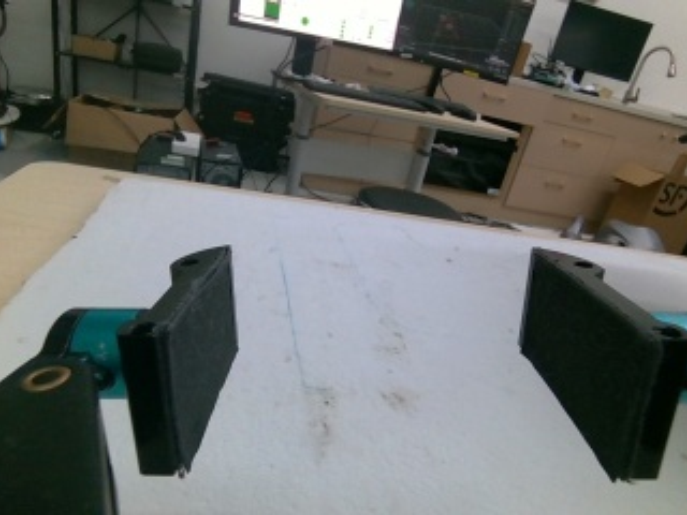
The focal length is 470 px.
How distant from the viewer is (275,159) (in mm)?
2743

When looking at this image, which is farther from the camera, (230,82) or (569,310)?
(230,82)

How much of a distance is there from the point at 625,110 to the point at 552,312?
3.496 m

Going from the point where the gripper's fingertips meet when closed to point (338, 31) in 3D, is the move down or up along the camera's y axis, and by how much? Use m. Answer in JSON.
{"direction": "up", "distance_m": 0.839}

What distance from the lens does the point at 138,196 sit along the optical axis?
42.3cm

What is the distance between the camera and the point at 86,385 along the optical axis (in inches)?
2.49

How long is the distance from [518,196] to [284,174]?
5.064 ft

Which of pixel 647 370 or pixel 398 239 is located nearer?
pixel 647 370

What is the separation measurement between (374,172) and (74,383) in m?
2.159

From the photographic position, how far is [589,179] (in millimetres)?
3109

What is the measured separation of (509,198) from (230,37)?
82.85 inches

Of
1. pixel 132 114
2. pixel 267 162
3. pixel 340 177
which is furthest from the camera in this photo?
pixel 267 162

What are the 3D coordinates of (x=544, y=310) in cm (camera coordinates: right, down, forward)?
(4.4, 1.2, 10.4)

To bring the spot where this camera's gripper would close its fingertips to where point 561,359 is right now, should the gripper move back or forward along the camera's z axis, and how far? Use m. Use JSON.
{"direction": "back", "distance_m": 0.020}

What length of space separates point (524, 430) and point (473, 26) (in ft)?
6.576

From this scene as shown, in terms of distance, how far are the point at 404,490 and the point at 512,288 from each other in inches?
10.09

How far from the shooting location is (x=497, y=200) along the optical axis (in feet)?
10.134

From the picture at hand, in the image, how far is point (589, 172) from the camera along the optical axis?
121.68 inches

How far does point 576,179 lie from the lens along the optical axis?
10.155 feet

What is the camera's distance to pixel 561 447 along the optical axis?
23.2 centimetres

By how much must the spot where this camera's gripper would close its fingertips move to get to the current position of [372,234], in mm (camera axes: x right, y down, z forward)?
(20, -29, 337)

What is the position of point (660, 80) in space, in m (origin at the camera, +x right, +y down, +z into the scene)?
(2.240, -1.255, 3.311)

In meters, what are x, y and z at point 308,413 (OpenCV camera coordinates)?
(-0.017, 0.072, 0.216)

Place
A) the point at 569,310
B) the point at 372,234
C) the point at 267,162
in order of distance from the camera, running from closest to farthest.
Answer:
the point at 569,310, the point at 372,234, the point at 267,162

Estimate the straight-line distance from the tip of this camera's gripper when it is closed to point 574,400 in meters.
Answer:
0.048

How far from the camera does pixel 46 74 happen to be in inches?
111.05

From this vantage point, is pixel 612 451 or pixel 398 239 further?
pixel 398 239
